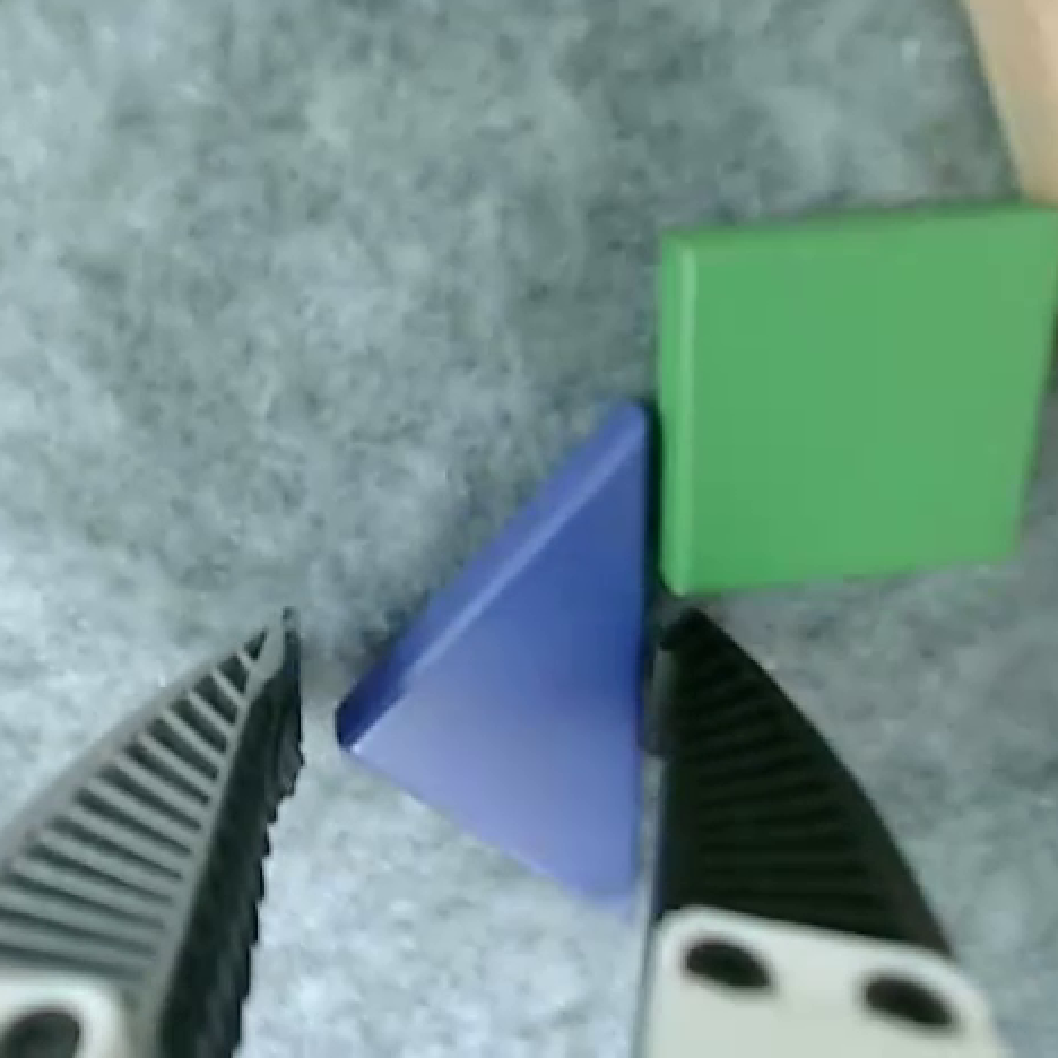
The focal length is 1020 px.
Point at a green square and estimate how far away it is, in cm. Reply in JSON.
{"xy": [848, 394], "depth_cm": 10.1}
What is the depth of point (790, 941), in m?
0.075
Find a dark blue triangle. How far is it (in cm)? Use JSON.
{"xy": [534, 674], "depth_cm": 11.5}
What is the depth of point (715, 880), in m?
0.084
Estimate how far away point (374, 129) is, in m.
0.100
